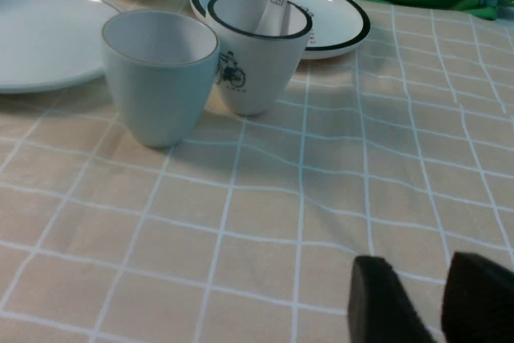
For my lab report, what is the width of the cup near (160, 73)? Use cm. 6.9
Find the depth of the cup near (160, 73). Use cm. 27.2
